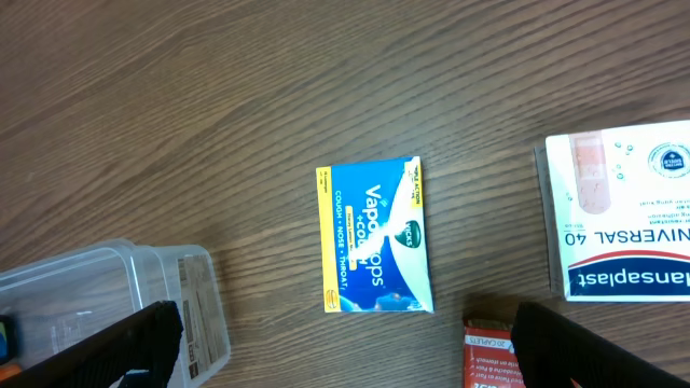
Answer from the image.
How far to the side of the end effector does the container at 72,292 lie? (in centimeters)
28.8 to the left
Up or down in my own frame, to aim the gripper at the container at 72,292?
down
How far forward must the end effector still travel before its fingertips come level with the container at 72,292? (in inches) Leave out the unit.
8.6
